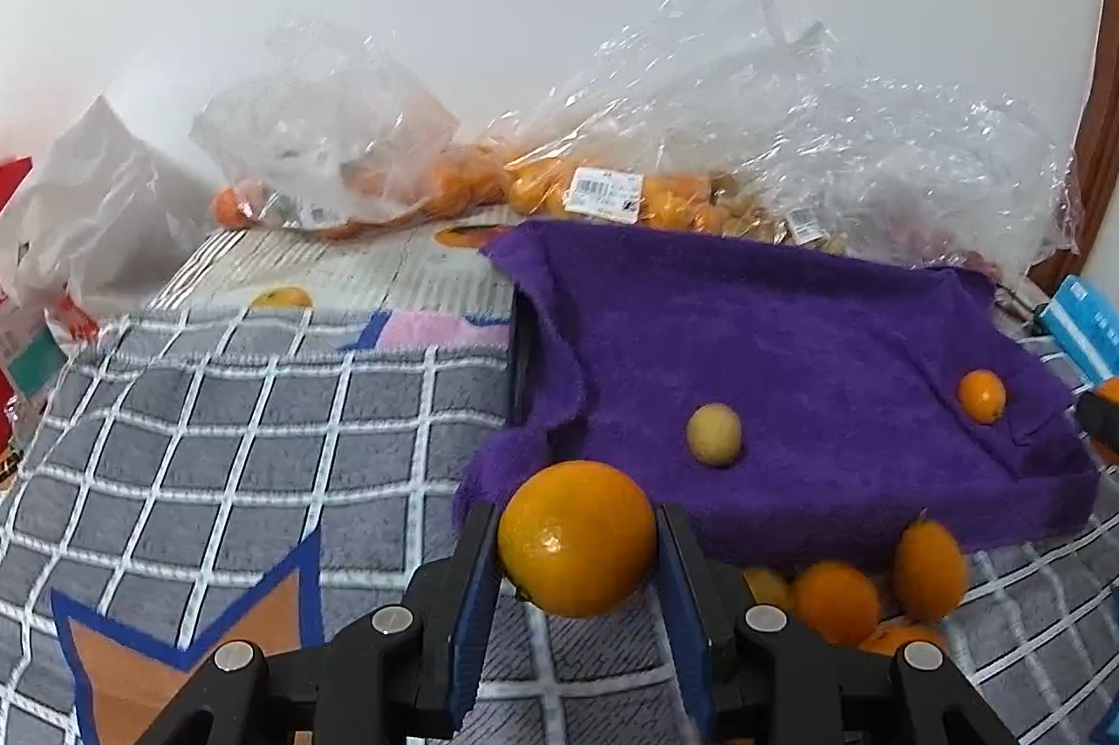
Is the breadth of the oval orange fruit located at (577,533) smaller than 2cm?

No.

What is the distance between the camera and the oval orange fruit located at (577,533), in cm?

That's 10cm.

Range to the purple towel, in cm?

29cm, roughly.

